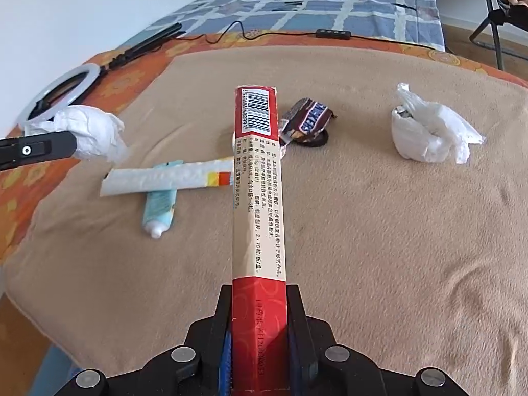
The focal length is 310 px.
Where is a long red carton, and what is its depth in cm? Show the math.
Location: (259, 266)
Edge pixels: (232, 265), (284, 264)
Size in pixels = √((284 − 232)² + (265 − 264)²) = 52 px
Physical size ≈ 1.7 cm
Depth = focal length × physical size ÷ size in pixels = 310 × 1.7 ÷ 52 = 10.1 cm
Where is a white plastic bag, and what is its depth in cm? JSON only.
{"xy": [426, 130], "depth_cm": 26.5}
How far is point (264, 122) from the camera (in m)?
0.130
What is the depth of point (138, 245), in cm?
28.9
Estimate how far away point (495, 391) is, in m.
0.152
